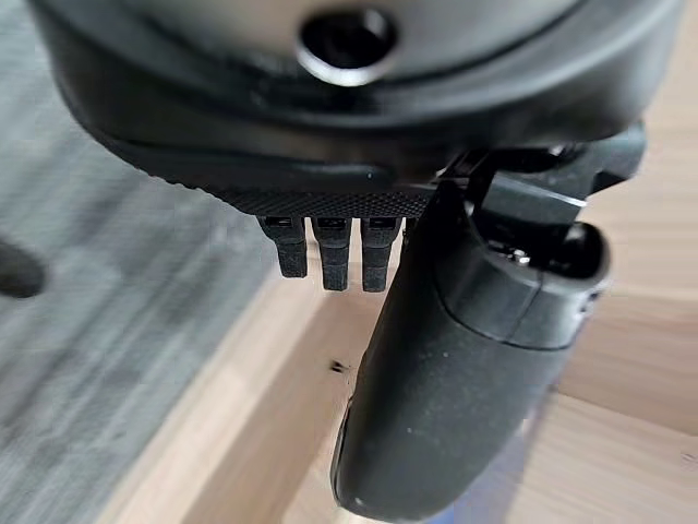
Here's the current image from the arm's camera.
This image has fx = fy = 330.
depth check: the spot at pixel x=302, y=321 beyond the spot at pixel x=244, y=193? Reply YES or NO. YES
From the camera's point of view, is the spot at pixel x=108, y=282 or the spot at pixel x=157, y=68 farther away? the spot at pixel x=108, y=282
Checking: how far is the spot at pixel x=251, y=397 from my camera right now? 62.0 cm
